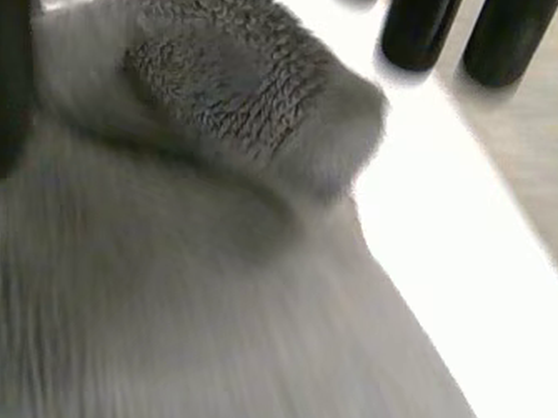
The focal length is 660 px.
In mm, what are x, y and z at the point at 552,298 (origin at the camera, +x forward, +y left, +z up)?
(550, -224, -73)

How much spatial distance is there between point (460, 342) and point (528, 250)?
19.6 centimetres

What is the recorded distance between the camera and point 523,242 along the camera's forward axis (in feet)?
1.898

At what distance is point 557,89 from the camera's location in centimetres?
60.2

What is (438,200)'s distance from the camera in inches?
19.88

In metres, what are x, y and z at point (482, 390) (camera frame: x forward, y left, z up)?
(0.405, -0.121, -0.108)

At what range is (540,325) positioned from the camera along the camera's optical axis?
0.507 meters

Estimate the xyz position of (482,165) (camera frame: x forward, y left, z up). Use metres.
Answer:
(0.614, -0.189, 0.041)

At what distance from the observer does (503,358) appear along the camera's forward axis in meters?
0.441

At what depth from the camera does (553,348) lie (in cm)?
49.8

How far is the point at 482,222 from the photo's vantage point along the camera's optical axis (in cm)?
53.9

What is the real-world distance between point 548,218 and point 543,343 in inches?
5.97

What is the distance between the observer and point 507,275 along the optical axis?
0.515 metres

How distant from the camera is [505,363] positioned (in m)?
0.440
